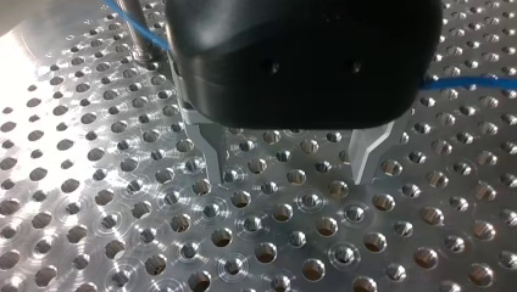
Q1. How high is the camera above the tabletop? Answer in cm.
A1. 14.5

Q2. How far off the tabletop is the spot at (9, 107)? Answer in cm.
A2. 0.0

